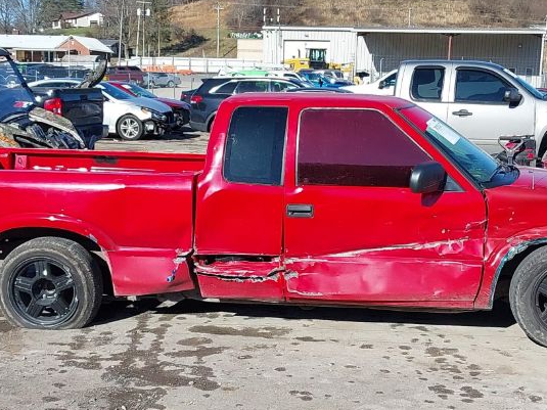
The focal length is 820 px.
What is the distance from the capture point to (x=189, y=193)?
565 cm

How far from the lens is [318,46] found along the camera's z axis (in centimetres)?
7322

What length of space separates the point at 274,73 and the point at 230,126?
3225cm

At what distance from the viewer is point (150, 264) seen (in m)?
5.79

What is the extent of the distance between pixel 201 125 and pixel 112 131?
2445 millimetres

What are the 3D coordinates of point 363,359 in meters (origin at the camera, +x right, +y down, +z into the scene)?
(0.60, 1.03, 5.44)

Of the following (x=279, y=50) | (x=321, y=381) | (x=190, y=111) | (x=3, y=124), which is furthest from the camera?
(x=279, y=50)

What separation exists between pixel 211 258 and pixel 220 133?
88cm

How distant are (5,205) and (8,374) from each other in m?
1.27

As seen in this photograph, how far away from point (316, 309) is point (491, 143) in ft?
22.9

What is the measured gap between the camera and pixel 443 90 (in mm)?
12739

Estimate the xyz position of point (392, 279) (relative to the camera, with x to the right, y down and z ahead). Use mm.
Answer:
(806, 507, 5541)

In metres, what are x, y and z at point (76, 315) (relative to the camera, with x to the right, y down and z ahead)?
(-1.43, 0.80, 5.96)

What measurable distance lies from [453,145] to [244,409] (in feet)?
7.98

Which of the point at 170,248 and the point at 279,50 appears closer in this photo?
the point at 170,248

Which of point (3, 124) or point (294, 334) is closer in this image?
point (294, 334)

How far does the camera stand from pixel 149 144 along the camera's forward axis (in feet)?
62.4

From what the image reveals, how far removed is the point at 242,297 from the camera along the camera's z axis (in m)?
5.76

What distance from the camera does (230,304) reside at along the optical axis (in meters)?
6.67

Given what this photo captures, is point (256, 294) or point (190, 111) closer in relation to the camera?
point (256, 294)

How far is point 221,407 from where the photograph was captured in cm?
471

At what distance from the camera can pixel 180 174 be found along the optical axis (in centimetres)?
578

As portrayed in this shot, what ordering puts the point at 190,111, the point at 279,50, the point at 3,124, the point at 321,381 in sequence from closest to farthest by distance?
the point at 321,381 < the point at 3,124 < the point at 190,111 < the point at 279,50
